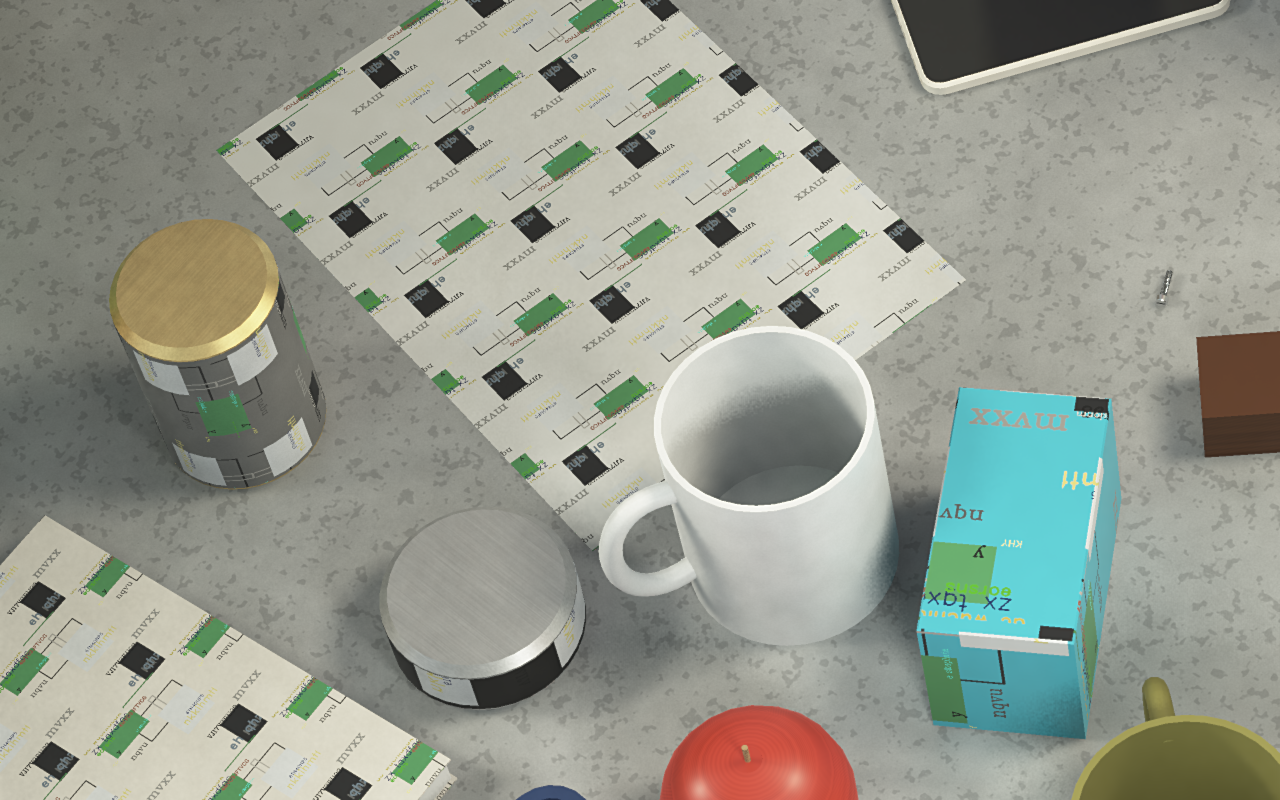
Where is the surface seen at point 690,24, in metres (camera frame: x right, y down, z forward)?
(0.024, -0.176, 2.068)

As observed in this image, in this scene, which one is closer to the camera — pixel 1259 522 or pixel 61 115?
pixel 1259 522

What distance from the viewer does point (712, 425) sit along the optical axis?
187.5cm

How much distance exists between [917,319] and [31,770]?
17.12 inches

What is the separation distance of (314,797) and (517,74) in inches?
15.54

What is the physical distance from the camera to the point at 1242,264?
6.394 ft

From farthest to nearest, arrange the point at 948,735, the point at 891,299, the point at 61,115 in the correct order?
the point at 61,115, the point at 891,299, the point at 948,735

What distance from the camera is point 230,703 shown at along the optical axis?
1.878 meters

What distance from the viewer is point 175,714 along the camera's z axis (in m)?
1.879

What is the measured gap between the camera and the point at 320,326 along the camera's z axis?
2.002m

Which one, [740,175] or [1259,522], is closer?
[1259,522]

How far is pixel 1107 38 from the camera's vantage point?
201.9 centimetres

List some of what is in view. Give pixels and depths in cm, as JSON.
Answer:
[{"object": "mug", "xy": [1181, 758], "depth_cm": 174.7}]

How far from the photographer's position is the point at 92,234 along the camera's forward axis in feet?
6.727

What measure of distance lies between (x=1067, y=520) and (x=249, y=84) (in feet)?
1.647

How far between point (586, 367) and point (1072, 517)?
0.889 ft

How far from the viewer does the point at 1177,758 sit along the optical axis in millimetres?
1747

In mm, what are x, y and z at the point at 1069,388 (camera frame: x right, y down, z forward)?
(187, -5, 1926)
